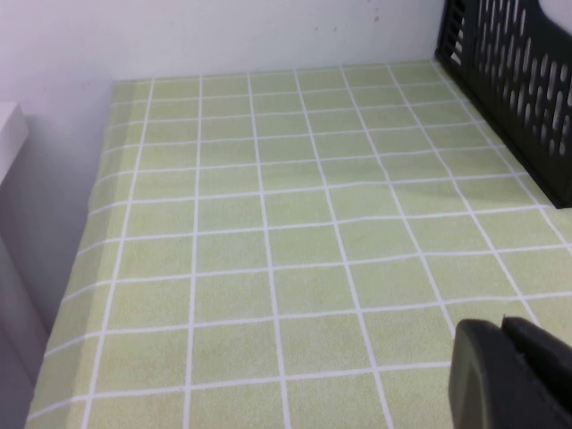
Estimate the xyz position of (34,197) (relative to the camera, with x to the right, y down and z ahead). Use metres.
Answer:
(-0.294, -0.026, 0.636)

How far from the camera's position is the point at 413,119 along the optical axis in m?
0.493

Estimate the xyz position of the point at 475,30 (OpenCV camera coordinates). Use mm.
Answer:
(172, -173, 501)

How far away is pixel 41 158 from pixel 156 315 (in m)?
0.369

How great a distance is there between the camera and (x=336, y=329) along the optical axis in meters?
0.308

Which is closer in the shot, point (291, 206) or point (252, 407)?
point (252, 407)

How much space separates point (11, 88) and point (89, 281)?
312mm

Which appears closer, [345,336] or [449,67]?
[345,336]

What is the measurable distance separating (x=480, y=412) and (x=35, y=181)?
623mm

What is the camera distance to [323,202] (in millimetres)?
400

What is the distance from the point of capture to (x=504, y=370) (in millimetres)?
90

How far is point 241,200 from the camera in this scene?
0.403 m

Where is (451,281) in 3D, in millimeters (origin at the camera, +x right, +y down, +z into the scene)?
(101, 38, 336)

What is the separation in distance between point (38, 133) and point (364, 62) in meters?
0.358

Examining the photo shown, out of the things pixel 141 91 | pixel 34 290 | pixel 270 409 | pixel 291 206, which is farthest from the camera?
pixel 34 290

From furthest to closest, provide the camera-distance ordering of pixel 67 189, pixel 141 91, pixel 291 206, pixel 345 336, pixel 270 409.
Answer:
1. pixel 67 189
2. pixel 141 91
3. pixel 291 206
4. pixel 345 336
5. pixel 270 409

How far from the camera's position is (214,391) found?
27.8 centimetres

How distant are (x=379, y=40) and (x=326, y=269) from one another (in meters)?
0.330

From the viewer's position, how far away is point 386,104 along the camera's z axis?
0.517 m

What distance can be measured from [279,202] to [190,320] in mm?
122

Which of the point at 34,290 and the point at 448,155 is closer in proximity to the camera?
the point at 448,155

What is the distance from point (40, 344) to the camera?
0.683 m

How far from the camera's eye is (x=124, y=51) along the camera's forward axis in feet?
1.799
